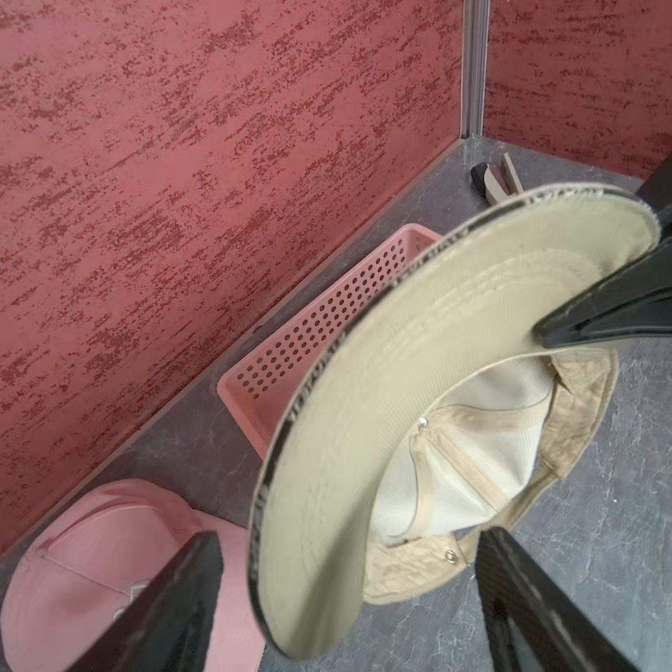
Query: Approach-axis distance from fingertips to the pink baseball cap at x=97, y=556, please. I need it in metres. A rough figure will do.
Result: 0.16 metres
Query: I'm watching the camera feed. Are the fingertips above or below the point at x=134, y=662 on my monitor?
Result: Above
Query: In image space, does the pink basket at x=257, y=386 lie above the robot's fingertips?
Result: Yes
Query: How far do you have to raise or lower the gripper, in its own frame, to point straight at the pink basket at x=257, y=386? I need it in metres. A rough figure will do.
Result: 0.19 metres down
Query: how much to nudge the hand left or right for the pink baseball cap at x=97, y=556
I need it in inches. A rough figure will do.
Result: 9 inches to the left
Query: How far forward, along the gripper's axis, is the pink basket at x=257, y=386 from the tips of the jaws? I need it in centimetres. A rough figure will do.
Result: 35 centimetres
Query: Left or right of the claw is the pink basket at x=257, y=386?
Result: Left
